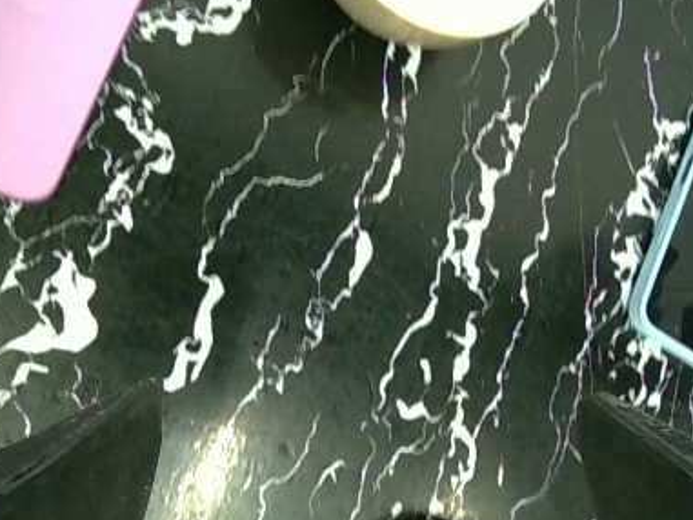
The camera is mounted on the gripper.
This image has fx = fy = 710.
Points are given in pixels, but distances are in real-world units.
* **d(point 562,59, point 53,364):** 0.30 m.
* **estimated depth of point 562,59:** 0.39 m.
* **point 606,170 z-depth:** 0.39 m.
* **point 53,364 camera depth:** 0.29 m.
